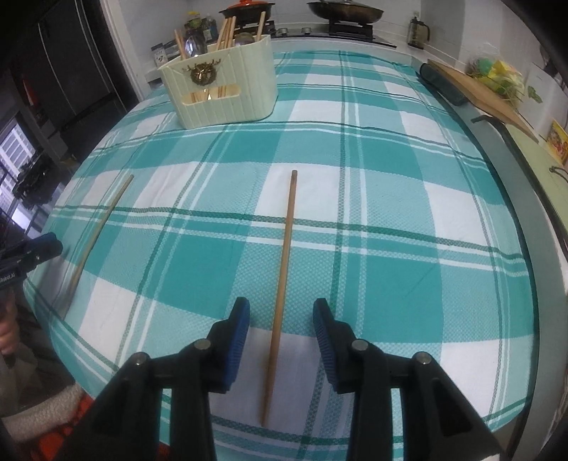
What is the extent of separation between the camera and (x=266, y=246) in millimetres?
185

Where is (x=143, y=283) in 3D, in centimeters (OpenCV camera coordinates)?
(-13.1, 3.7, 17.8)

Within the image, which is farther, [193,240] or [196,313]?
[193,240]

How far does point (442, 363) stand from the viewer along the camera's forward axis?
11.7cm

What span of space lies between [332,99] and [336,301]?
0.34 m

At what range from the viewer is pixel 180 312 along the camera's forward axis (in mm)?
163

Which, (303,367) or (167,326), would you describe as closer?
(303,367)

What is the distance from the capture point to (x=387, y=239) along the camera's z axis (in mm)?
176

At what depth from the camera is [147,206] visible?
0.23 metres

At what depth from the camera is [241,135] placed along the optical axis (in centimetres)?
27.2

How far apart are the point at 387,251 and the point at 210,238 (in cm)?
15.8

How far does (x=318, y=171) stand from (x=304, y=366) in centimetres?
18.8

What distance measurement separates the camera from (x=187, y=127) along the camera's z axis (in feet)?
0.99

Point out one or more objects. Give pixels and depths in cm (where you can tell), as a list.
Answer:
- pot [246, 9]
- pan [344, 12]
- cream utensil holder [220, 84]: 23.3 cm
- wooden cutting board [479, 92]

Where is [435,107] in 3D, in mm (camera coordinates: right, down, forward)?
(324, -287, 300)

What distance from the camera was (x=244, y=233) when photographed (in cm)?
19.4

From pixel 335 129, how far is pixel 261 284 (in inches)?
8.92

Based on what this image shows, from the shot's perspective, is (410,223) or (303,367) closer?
(303,367)
